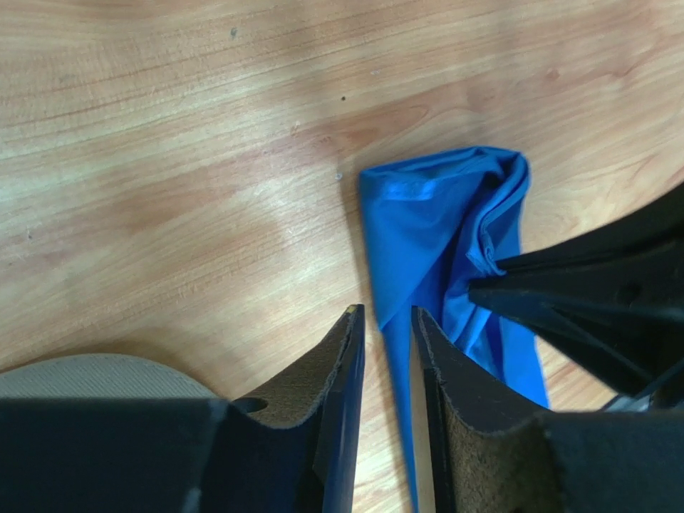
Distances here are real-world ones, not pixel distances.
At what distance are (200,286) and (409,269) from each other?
8.8 centimetres

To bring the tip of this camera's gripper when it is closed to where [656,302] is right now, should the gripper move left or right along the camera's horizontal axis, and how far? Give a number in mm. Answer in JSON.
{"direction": "right", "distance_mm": 75}

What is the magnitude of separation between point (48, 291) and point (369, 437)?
162 mm

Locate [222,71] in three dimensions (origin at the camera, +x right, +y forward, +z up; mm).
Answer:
(-41, 167, 65)

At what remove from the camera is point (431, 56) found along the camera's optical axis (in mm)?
201

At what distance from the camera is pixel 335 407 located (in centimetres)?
7.5

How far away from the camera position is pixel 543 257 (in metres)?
0.176

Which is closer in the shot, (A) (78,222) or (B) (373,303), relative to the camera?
(A) (78,222)

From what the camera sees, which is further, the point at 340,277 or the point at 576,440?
the point at 340,277

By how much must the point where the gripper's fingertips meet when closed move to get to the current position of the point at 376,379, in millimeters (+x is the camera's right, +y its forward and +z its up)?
(3, 88, -43)

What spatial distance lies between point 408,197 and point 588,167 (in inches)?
5.62

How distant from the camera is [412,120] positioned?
0.205 m

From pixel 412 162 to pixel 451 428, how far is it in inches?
6.07

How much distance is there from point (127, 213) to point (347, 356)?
0.105m

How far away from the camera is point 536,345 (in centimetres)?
28.7

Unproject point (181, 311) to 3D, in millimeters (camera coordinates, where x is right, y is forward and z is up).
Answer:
(-61, 184, -21)

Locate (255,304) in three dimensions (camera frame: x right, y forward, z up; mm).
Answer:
(-35, 196, -20)

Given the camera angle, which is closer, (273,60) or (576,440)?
(576,440)

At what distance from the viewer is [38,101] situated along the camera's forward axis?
0.486 ft

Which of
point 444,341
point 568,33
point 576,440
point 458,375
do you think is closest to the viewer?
point 576,440

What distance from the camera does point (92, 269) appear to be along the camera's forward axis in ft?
0.547

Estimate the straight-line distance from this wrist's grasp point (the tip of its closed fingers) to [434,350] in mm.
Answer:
45

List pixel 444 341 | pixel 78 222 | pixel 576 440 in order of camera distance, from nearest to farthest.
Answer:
pixel 576 440, pixel 444 341, pixel 78 222

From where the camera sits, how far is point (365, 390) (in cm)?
23.5

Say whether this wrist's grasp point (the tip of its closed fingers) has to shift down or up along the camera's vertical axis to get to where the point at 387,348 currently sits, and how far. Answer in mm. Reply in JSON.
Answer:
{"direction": "down", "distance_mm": 25}

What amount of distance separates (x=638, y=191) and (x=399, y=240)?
0.202 metres

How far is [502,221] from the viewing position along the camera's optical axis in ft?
0.690
